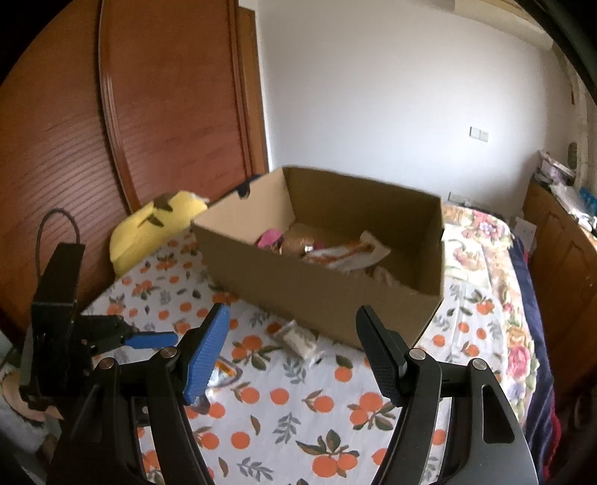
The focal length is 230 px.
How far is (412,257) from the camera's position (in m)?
0.373

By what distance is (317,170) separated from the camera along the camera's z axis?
0.406 metres

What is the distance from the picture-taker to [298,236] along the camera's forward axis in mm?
454

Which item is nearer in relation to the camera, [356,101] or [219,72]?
[219,72]

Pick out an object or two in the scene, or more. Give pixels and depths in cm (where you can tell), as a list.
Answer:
- white packet (298, 340): 25.9 cm
- yellow plush toy (149, 227): 62.6 cm
- floral bedspread (496, 298)
- wooden wardrobe (111, 130): 51.7 cm
- box (317, 298): 23.2 cm

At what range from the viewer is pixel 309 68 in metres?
1.548

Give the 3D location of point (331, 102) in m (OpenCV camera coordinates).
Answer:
(0.334, -1.228, 1.666)

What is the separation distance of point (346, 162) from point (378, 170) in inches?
11.88

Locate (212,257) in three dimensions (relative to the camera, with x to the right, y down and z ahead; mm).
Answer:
(-110, 15, 304)

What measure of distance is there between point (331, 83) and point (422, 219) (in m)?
1.804

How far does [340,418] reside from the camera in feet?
0.616

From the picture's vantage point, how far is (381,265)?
0.369 m

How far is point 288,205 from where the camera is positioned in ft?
1.544

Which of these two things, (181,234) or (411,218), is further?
(181,234)

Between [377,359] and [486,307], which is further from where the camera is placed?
[486,307]

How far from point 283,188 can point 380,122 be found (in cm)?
161.4

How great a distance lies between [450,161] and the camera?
144.1 centimetres

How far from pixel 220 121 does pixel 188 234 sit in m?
0.745
